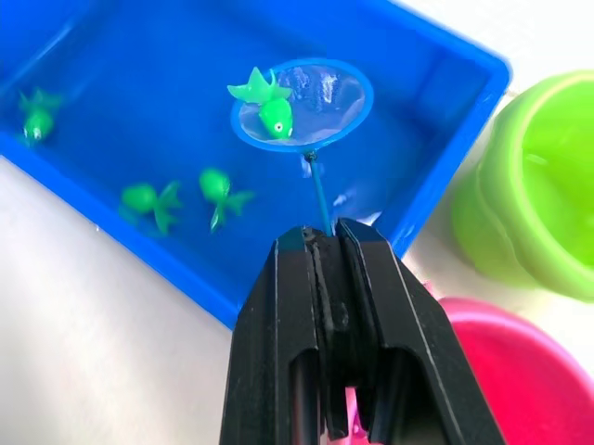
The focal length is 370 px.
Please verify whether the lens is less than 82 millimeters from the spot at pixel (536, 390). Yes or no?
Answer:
no
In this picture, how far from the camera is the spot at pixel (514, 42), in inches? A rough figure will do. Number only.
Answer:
10
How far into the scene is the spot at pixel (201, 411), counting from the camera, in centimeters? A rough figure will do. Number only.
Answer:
21
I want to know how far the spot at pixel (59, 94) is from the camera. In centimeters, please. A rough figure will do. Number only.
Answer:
25
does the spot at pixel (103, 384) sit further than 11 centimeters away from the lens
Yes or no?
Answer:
yes
